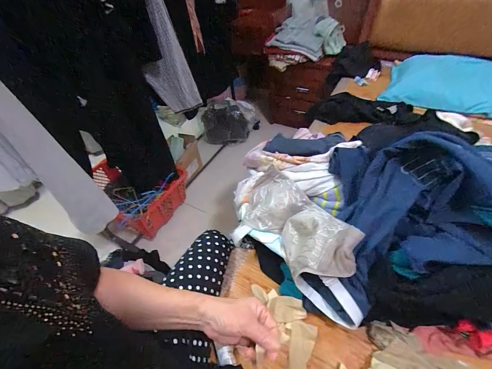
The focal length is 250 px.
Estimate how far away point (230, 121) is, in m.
1.63
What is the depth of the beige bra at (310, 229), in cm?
58.2
